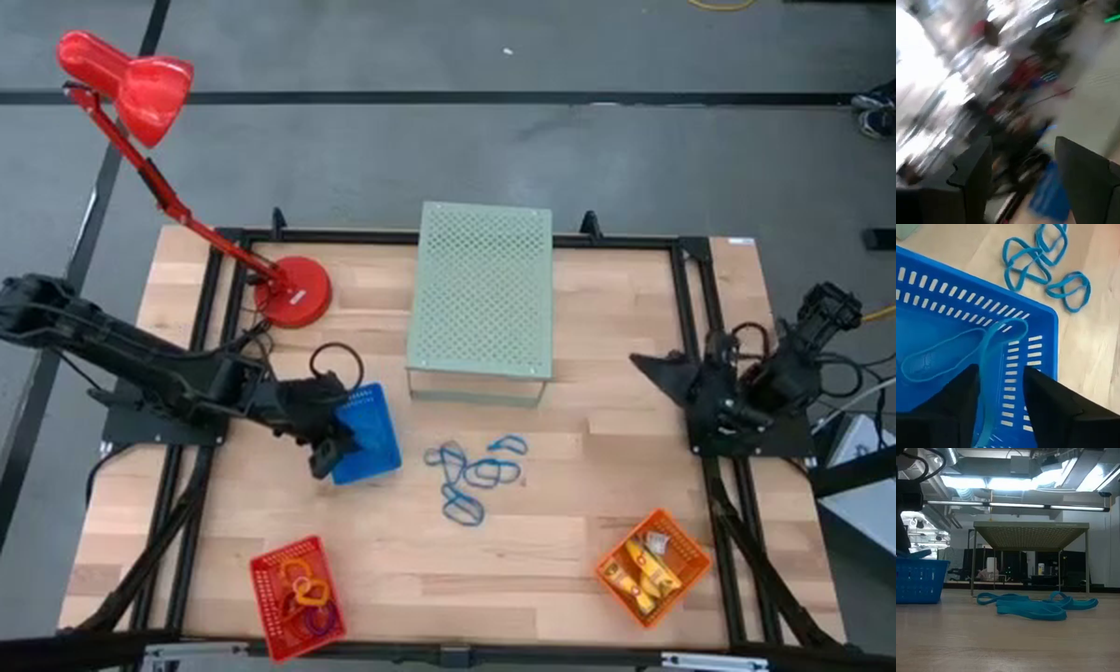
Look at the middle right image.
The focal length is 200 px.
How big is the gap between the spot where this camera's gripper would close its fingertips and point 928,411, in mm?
56

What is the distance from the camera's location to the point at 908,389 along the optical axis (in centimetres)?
14.6

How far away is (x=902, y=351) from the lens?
0.494ft

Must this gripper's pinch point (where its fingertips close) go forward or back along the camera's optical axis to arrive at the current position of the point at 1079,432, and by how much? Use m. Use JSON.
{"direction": "back", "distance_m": 0.051}

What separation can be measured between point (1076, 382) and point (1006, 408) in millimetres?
122

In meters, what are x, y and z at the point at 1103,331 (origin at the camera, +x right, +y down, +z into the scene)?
(0.134, -0.006, 0.309)

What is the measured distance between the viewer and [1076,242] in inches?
12.80

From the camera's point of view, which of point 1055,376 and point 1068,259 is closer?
point 1055,376

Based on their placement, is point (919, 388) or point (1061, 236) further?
point (1061, 236)

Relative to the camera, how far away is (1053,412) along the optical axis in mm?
72

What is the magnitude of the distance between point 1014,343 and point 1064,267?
16.1 cm

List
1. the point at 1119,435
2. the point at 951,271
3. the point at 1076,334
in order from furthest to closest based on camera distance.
the point at 1076,334 > the point at 951,271 > the point at 1119,435

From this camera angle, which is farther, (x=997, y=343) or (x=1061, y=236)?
(x=1061, y=236)

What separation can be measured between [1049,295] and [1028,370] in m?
0.18

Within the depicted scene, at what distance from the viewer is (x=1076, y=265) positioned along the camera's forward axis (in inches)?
12.19

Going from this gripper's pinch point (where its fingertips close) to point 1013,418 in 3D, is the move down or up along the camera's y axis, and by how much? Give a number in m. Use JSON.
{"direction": "down", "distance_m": 0.048}

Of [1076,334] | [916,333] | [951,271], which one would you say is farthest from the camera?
[1076,334]

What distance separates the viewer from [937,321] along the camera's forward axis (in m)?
0.17

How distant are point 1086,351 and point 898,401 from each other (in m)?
0.23

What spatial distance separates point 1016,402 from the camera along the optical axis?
0.17 metres

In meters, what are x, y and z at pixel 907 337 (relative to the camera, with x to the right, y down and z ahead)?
(-0.082, 0.001, 0.155)

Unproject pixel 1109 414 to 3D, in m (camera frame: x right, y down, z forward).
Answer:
(0.030, 0.023, 0.063)

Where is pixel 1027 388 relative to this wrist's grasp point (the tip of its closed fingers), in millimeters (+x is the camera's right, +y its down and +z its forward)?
(14, 4, -11)

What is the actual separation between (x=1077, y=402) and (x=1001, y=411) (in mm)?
121

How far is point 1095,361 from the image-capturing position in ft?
0.94

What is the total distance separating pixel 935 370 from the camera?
0.16m

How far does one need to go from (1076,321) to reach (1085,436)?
0.24 meters
